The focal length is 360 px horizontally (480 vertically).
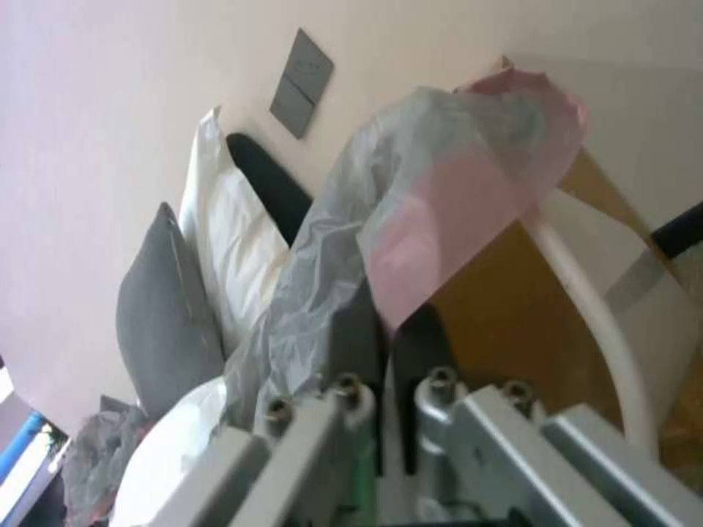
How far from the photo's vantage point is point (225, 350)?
82.4cm

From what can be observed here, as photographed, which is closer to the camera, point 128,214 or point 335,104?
point 335,104

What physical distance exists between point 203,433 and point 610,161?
74.1 centimetres

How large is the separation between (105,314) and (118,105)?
98.8 cm

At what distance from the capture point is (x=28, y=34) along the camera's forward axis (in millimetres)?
976

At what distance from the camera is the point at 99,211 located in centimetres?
130.0

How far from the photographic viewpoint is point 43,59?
1.002 meters

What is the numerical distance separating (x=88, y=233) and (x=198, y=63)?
0.928 metres

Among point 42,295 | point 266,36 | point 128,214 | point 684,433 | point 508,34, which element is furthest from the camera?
point 42,295

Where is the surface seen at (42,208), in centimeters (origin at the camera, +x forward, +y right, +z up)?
(143.8, -126.3, 17.5)

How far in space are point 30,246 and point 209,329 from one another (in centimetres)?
145.2

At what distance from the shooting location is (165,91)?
91.5 cm

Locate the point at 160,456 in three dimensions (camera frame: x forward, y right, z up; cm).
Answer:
(48.7, -26.5, -19.7)

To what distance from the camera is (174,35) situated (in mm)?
823

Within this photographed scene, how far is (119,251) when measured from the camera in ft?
4.571

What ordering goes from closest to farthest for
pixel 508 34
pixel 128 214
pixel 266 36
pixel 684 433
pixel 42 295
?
1. pixel 684 433
2. pixel 508 34
3. pixel 266 36
4. pixel 128 214
5. pixel 42 295

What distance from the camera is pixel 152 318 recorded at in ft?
2.439

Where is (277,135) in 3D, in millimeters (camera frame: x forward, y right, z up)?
(859, -179, 237)

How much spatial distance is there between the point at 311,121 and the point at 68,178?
102.8 centimetres

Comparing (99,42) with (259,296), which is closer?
(259,296)

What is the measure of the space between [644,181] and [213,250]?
85.9 centimetres

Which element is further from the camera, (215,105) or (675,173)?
(215,105)

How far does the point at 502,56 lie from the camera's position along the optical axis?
60.9 centimetres
